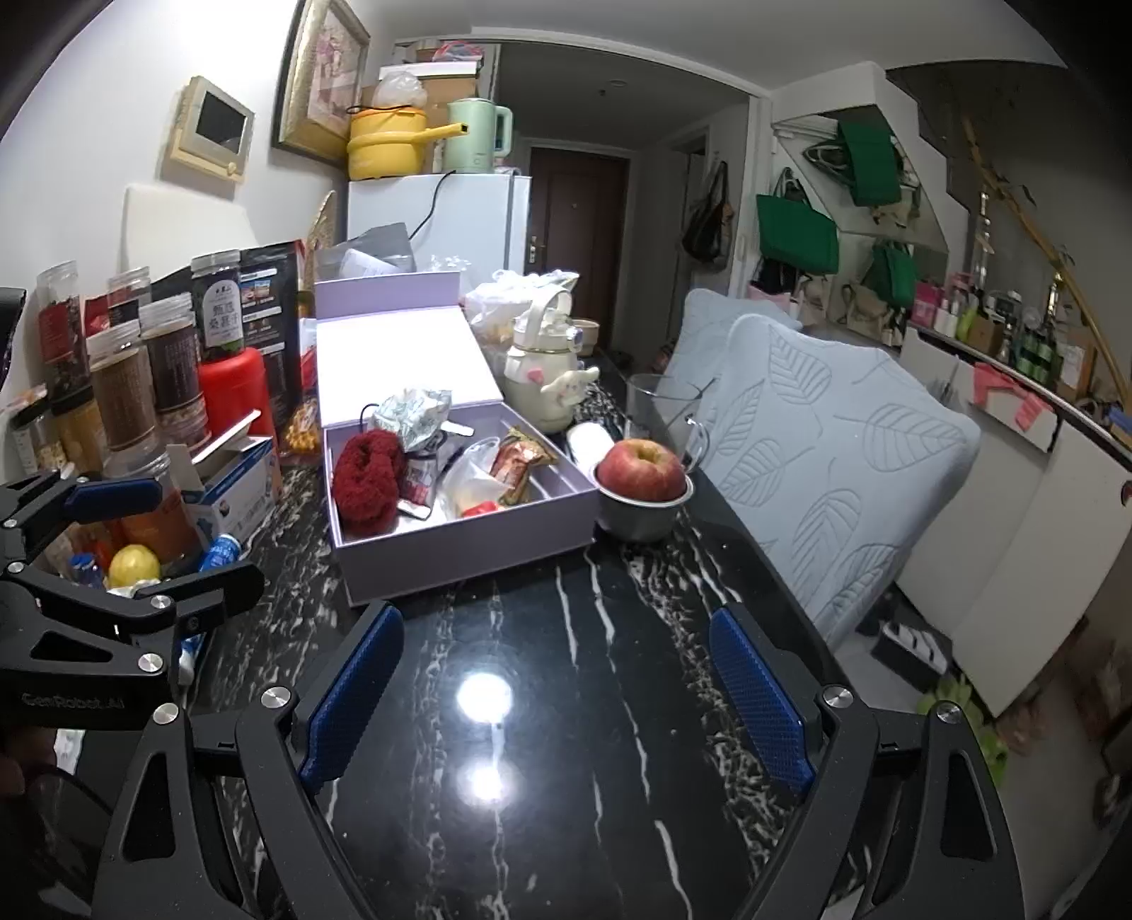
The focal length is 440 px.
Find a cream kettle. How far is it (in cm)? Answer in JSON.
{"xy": [544, 375], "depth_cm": 47.6}
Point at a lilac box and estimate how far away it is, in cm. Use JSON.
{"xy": [390, 333], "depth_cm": 49.6}
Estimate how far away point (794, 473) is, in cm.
45.9
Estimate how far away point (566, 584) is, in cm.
31.5
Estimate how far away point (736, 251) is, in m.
1.578
